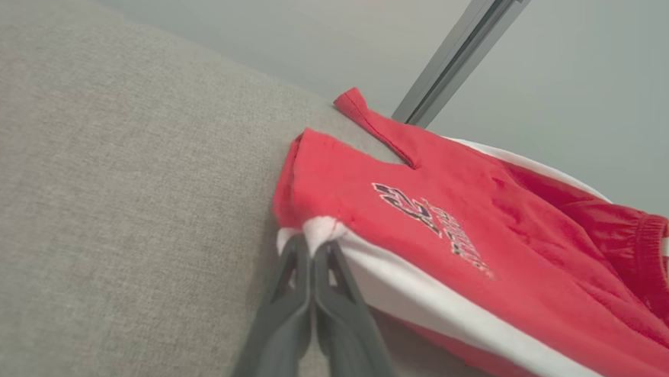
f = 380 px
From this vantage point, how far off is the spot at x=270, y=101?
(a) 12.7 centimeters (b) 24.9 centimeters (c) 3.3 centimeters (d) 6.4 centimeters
b
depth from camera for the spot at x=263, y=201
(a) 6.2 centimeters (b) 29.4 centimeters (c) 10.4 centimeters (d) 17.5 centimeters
d
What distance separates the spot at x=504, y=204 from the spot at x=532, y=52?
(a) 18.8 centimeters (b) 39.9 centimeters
b
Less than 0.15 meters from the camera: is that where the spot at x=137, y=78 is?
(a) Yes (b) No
b
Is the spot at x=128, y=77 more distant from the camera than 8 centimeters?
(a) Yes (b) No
a
